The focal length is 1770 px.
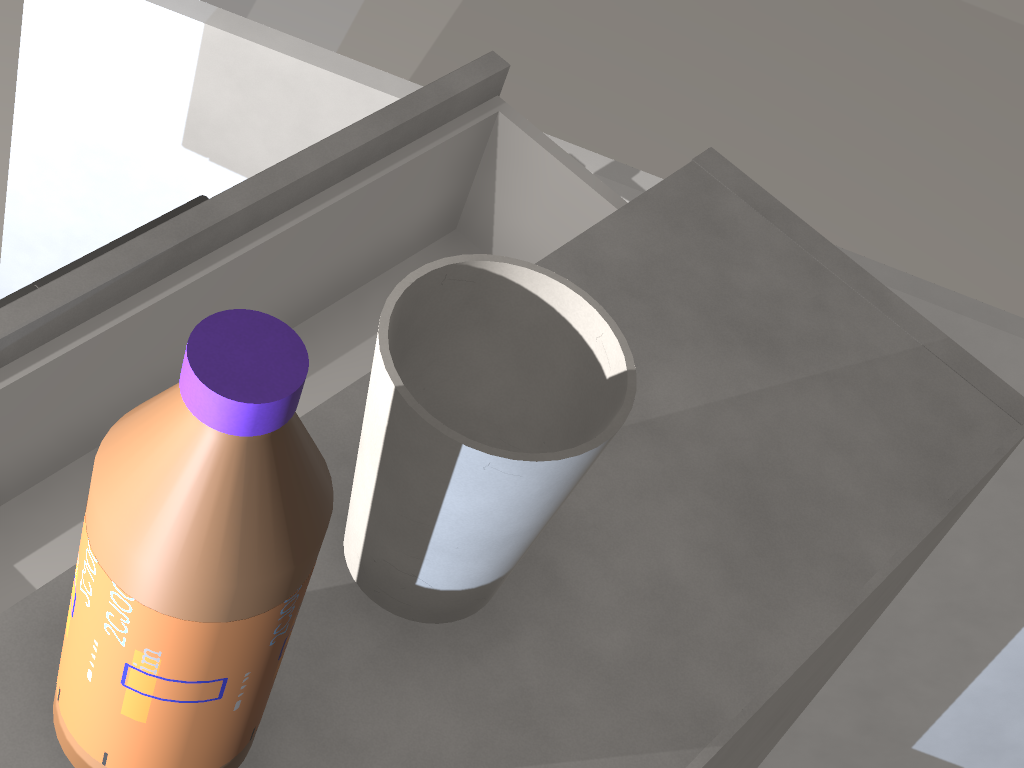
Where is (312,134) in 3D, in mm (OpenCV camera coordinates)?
(-134, -167, 1187)

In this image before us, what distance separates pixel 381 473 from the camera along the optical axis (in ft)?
1.84

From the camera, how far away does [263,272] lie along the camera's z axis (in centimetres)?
77.5

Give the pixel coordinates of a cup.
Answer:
(495, 389)

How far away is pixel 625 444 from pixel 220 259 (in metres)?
0.19

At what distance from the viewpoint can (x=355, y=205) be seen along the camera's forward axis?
2.626 ft

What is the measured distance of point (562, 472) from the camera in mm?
536

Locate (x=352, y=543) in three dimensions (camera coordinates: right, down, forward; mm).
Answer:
(-55, 55, 605)

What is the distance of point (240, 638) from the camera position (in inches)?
18.75

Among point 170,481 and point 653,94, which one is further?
point 653,94

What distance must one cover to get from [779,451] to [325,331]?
0.24m

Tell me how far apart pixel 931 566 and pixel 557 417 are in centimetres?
82.2

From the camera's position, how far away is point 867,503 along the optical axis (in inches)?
27.76

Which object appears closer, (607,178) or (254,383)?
(254,383)

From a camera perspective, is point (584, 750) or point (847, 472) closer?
point (584, 750)

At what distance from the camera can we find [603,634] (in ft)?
2.06

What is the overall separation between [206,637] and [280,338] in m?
0.09

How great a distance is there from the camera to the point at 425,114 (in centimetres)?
81.2
